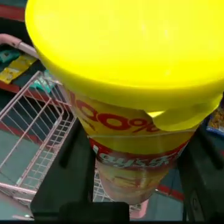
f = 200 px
> Under 710 millimetres from the camera, the surface at (15, 63)?
No.
> the surface at (223, 131) or the surface at (166, 211) nearer to camera
The surface at (223, 131).
> Say which is nearer to the lens: the surface at (215, 122) or the surface at (27, 63).
The surface at (215, 122).
> So how far away from us is the surface at (5, 143) in this picture? Roughly is fine. Write numbers in words.
One thousand four hundred two millimetres.
